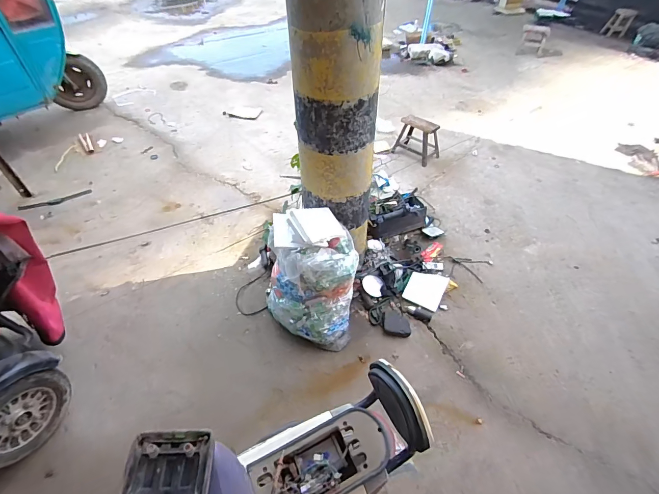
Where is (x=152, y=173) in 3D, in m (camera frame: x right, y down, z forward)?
(-1.179, -0.491, 2.314)

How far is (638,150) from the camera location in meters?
1.827

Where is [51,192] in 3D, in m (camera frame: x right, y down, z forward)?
(-1.781, -0.352, 2.232)

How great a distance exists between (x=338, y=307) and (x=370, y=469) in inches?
29.04

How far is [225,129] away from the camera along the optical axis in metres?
2.629

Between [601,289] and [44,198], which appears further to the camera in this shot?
[44,198]

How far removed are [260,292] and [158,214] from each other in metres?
0.880

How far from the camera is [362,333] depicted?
1559 millimetres

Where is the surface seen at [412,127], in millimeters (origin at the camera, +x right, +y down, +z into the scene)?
(520, -755, 2185)

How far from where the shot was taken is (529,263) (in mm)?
1728

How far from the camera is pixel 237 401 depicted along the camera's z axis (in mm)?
1432

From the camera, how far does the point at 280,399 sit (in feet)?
4.601

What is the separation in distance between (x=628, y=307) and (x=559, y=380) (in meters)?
0.464

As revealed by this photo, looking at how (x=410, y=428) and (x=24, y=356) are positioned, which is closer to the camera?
(x=410, y=428)

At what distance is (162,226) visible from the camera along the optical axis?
2.034 meters

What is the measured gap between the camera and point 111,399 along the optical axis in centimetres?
140.0

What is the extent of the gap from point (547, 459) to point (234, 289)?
1447 mm

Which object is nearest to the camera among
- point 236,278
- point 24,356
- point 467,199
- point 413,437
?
point 413,437

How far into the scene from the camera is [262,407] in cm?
139.6

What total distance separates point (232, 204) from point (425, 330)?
133.3 cm

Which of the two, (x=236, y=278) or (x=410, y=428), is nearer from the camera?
(x=410, y=428)

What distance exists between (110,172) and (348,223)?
6.023 ft

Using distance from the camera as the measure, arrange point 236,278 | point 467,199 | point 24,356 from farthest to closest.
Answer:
1. point 467,199
2. point 236,278
3. point 24,356
